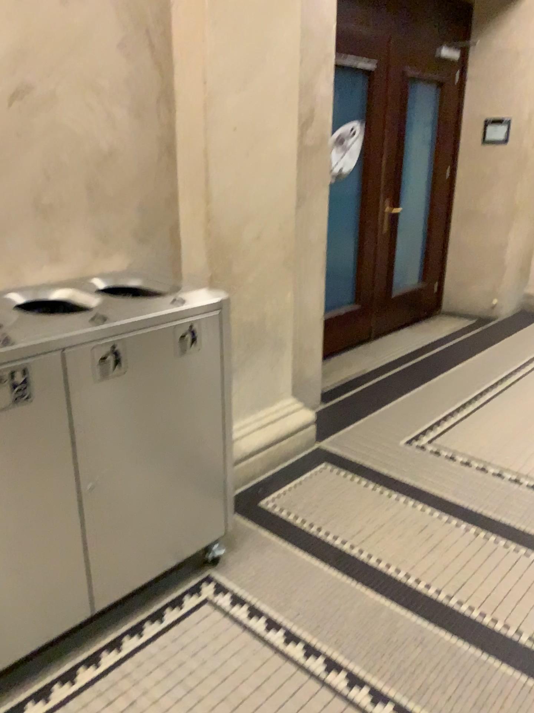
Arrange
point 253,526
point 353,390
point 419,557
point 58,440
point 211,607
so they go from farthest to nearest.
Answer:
point 353,390, point 253,526, point 419,557, point 211,607, point 58,440

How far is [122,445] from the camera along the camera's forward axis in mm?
1724

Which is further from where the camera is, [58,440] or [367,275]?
[367,275]

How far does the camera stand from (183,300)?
1.87 metres

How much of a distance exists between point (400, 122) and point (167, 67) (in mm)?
2778

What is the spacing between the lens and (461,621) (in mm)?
1933

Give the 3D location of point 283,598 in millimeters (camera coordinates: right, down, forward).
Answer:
(53, 832, 2025)

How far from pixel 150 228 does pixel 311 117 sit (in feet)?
3.63

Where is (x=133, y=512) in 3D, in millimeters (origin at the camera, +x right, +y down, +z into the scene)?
(-410, 481, 1811)

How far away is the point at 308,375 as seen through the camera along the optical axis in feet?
11.2

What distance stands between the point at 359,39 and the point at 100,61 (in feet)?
8.04

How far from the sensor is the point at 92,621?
1.91 m

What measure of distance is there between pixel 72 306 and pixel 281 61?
1.38 m

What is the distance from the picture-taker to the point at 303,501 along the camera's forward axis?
2598mm

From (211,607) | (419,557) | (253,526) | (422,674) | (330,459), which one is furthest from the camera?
(330,459)

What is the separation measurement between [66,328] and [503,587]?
1698 millimetres

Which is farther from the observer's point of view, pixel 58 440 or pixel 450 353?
pixel 450 353

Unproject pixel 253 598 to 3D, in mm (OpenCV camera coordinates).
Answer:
(-51, 829, 2020)

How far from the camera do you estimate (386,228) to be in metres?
4.68

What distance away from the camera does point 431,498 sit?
262cm

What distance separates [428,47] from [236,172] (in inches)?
118

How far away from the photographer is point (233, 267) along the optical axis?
8.13 ft
